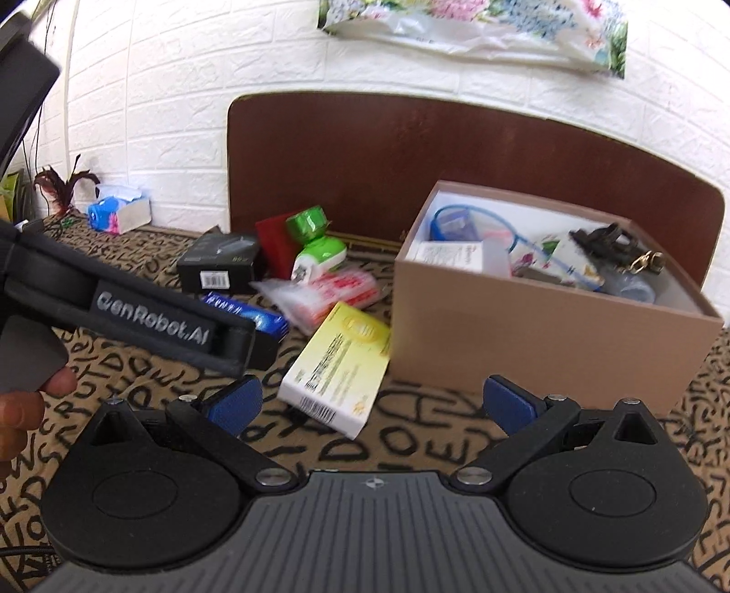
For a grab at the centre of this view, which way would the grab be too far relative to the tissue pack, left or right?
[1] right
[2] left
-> [1] right
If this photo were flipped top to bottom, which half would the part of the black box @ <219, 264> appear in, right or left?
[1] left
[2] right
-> [1] left
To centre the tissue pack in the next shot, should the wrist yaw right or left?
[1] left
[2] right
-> [1] left
